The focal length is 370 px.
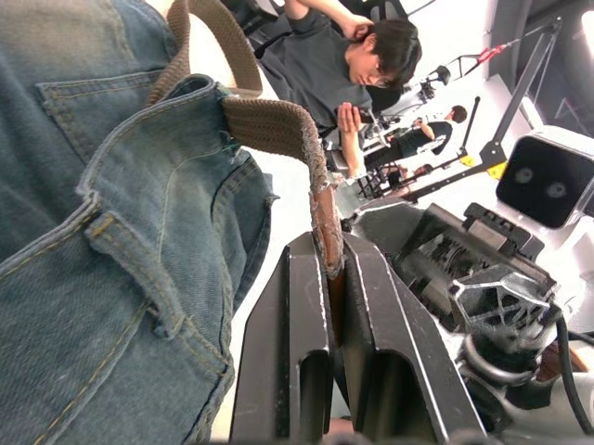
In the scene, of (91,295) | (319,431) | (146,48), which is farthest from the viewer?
(146,48)

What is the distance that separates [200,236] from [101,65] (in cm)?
11.5

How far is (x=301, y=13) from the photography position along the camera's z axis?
4.175 ft

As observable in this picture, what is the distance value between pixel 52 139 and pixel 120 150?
29 mm

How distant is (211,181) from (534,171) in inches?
6.90

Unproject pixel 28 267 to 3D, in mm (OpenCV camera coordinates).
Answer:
(-88, 16, 119)

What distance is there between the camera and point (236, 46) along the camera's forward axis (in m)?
0.43

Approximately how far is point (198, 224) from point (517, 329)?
0.16m

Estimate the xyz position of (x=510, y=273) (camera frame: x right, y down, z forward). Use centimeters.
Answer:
(9.1, 2.3, 15.5)

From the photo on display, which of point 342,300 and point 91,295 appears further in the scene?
point 91,295

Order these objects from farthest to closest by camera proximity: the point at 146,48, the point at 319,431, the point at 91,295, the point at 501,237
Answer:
the point at 146,48 > the point at 501,237 > the point at 91,295 > the point at 319,431

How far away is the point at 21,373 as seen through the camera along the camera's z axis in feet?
0.36

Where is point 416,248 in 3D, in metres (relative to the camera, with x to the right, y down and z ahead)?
(0.067, 0.017, 0.205)

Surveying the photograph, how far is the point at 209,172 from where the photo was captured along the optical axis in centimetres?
21.9

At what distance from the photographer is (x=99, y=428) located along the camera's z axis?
0.12m

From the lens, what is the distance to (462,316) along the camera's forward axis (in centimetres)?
15.3

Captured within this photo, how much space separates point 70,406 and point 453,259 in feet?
0.58

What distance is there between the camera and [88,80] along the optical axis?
0.19 meters

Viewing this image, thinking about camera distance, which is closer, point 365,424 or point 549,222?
point 365,424

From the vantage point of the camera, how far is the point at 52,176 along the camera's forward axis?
0.15m

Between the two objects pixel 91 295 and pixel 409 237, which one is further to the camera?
pixel 409 237

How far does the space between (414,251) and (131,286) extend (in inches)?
5.71

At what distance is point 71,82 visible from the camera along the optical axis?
0.597 feet
